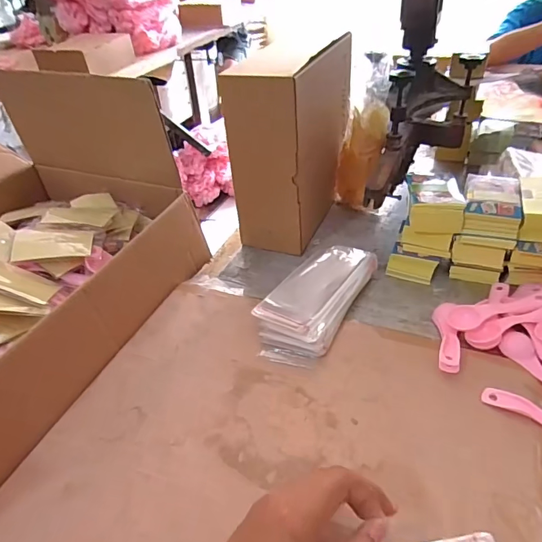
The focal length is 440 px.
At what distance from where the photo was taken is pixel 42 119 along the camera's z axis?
29.92 inches

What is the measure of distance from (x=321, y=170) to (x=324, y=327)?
0.960 ft

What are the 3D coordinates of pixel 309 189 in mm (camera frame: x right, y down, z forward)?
(55, -117, 625)

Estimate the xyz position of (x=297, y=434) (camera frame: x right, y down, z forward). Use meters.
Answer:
(0.026, 0.157, 0.418)

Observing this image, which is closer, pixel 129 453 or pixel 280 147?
pixel 129 453

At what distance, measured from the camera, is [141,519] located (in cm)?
37.2

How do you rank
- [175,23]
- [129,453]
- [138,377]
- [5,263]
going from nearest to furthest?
[129,453], [138,377], [5,263], [175,23]

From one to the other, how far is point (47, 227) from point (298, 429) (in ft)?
1.433

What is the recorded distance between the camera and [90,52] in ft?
5.411

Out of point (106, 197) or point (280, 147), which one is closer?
point (280, 147)

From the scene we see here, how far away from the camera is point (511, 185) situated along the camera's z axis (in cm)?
55.0

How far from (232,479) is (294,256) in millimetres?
346

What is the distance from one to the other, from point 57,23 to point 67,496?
2258 millimetres

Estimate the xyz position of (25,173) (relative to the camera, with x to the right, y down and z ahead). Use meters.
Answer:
(-0.428, -0.170, 0.760)

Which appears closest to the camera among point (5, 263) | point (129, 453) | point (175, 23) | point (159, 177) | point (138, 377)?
point (129, 453)

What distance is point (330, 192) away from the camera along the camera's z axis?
755mm

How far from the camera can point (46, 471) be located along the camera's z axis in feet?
1.352

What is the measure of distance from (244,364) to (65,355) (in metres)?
0.192

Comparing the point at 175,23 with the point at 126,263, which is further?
the point at 175,23

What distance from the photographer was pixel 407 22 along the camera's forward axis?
0.618 metres

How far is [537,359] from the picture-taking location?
0.458 metres

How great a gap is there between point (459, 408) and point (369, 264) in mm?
223

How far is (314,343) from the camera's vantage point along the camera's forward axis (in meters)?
0.485
